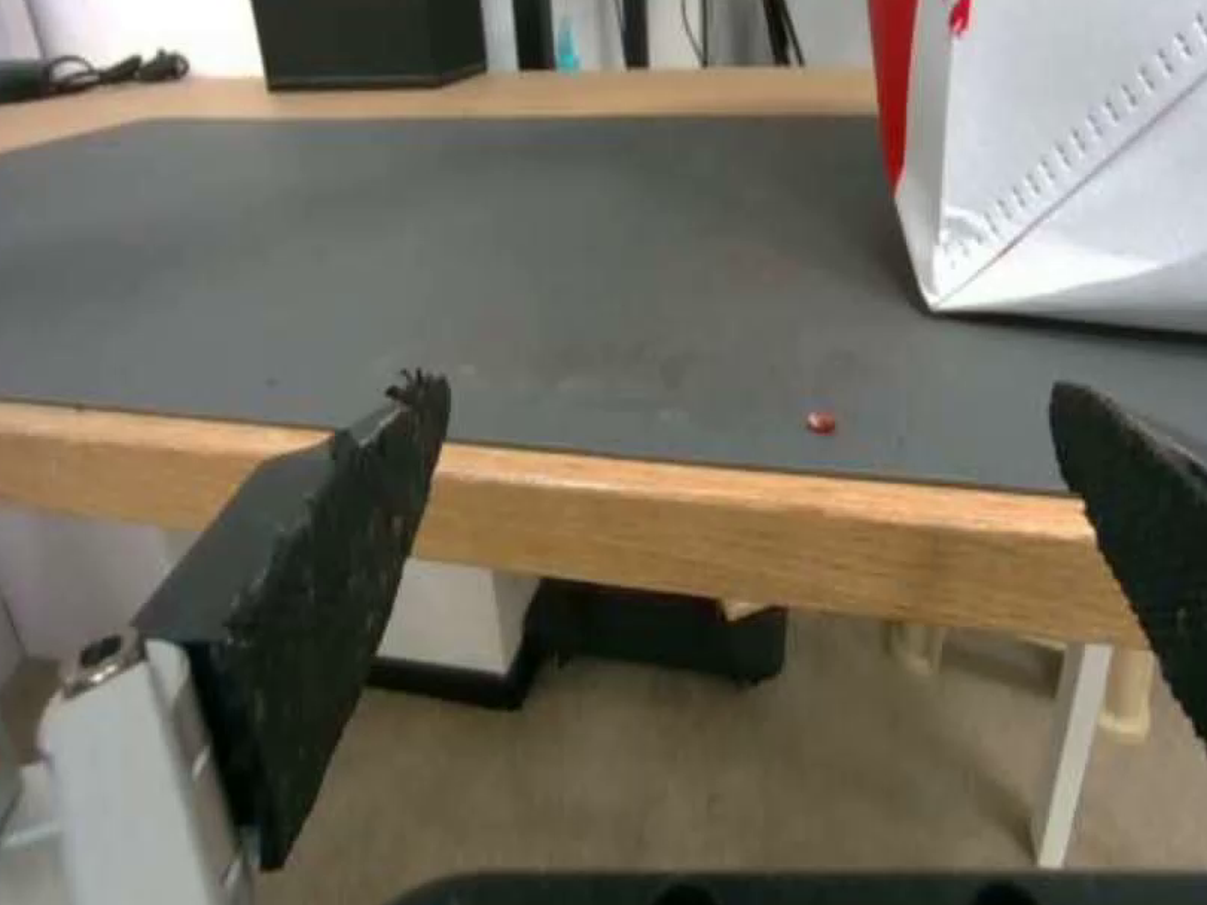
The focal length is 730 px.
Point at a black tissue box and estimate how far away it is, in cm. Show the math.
Pixel: (341, 23)
Edges: (258, 29), (481, 17)
Span in the image = sqrt((481 - 258)^2 + (29 - 17)^2) = 223 px
True span ≈ 22.7 cm
Distance from the camera = focal length * true span / span in the image = 730 * 22.7 / 223 = 74.3 cm
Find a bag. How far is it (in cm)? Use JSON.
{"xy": [1140, 63], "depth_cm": 22.0}
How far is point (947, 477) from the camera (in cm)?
20.2
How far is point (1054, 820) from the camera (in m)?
0.919
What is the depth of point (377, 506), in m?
0.104
